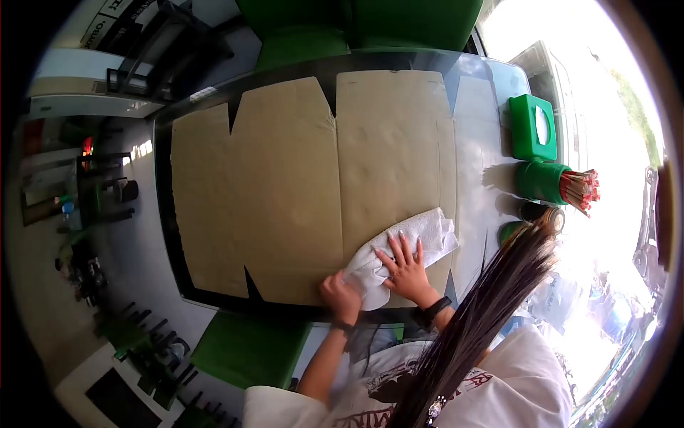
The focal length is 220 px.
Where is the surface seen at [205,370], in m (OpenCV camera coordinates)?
(-0.472, 0.546, 0.532)

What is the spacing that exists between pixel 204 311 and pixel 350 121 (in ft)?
6.647

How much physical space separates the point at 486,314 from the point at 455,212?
0.349 metres

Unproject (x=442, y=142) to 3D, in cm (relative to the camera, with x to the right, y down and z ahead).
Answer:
(23.3, -16.4, 42.6)

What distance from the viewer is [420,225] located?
0.447 meters

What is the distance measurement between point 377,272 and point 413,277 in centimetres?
8.0

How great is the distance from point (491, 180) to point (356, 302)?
0.543 m

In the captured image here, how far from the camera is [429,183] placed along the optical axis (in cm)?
45.0

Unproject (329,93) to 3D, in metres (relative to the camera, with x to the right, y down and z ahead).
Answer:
(-0.018, -0.278, 0.440)

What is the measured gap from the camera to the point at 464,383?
0.615ft

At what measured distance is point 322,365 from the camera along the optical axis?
360mm

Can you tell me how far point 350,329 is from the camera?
48.0 centimetres

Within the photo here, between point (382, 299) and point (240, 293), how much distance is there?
408 mm

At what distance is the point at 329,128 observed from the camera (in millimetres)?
458

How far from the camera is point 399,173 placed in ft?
1.489

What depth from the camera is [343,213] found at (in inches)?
19.74

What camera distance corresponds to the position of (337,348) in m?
0.405

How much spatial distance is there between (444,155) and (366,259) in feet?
0.953
